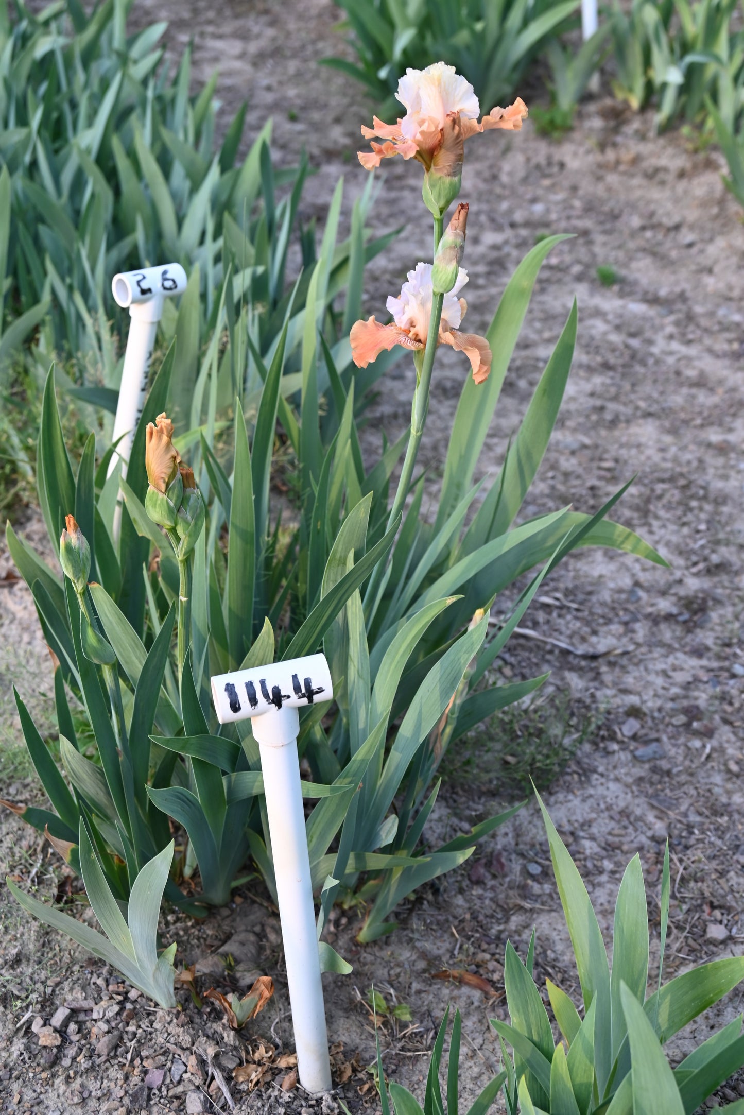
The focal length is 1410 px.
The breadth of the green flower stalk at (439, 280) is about 9 centimetres.
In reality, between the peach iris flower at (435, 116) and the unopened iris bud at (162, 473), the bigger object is the peach iris flower.
